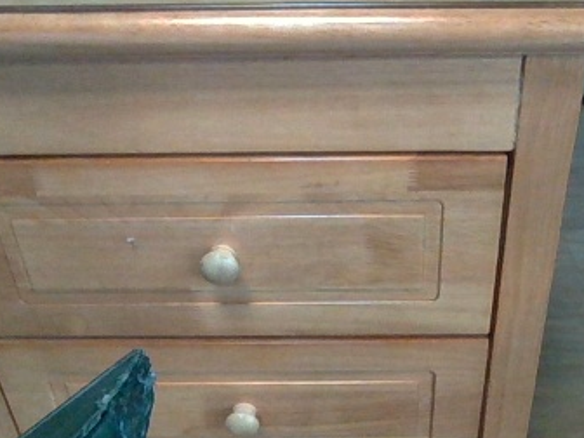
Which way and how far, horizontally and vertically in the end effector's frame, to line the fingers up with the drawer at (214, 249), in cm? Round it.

left by 11 centimeters and down by 19 centimeters

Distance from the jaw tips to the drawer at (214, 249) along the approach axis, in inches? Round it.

approximately 12 inches

